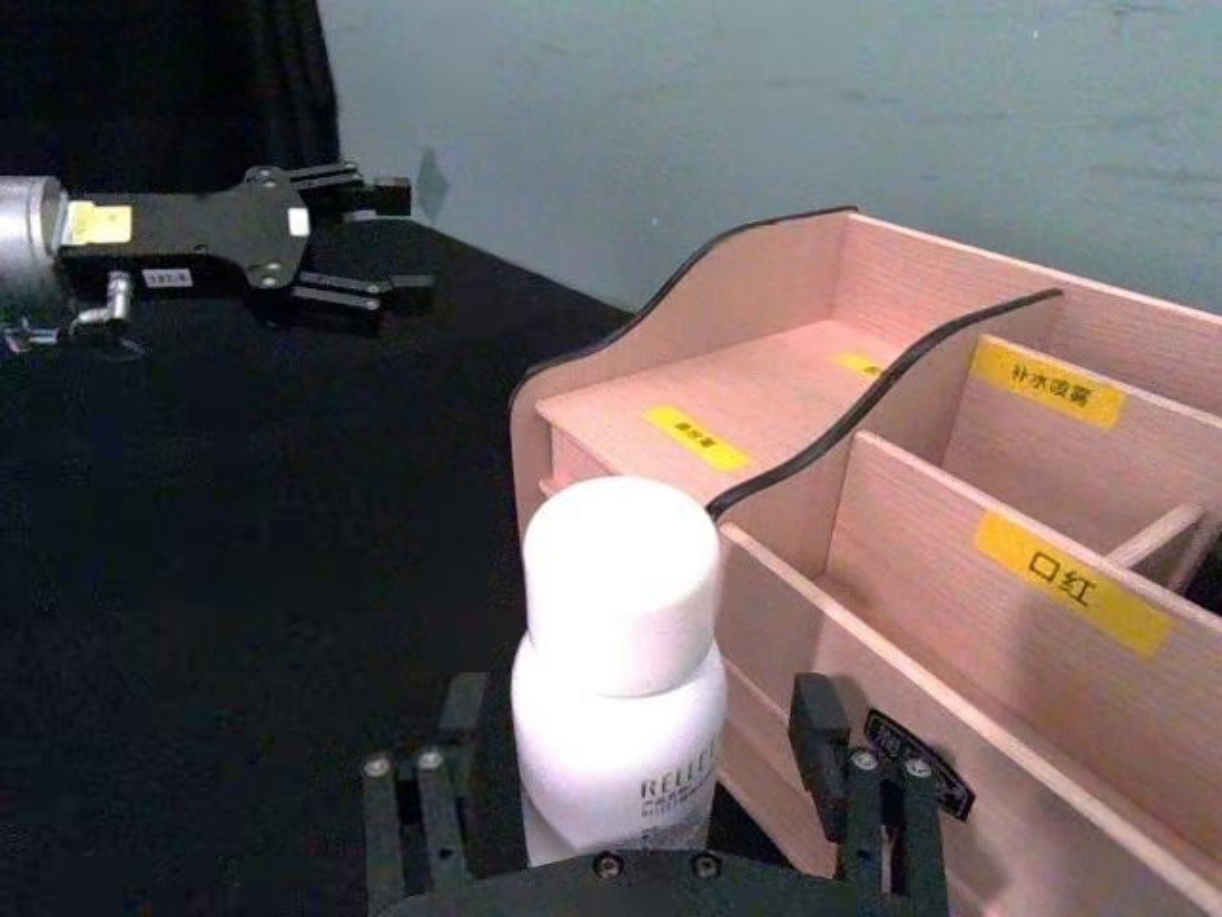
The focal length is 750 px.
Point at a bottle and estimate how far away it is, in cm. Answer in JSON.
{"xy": [617, 667], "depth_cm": 12.8}
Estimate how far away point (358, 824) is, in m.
0.239
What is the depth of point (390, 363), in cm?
52.7
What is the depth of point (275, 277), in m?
0.315
